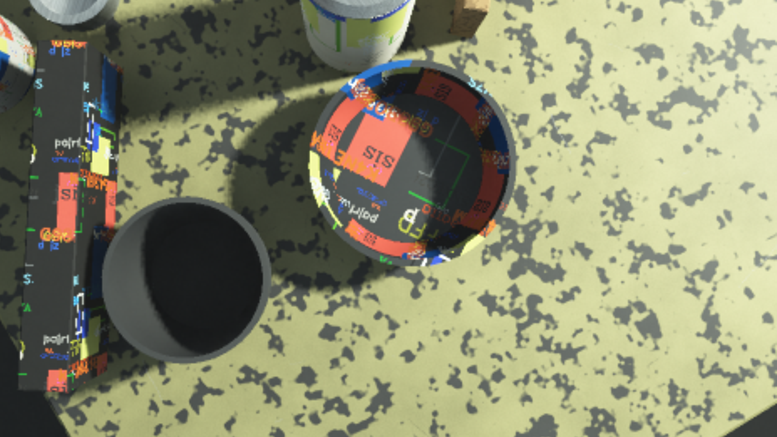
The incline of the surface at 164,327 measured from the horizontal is 78 deg.
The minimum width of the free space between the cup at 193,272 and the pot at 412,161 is 32 mm.
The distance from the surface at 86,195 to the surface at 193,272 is 80 mm.
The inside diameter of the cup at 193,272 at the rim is 71 mm.
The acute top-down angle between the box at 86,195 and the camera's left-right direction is 88 deg.
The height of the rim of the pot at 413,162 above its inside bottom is 36 mm.
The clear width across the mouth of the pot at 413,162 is 93 mm.
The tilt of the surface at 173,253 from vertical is 90 deg.
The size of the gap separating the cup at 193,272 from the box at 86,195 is 10 mm.
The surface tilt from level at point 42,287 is 0 deg.
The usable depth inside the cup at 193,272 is 62 mm.
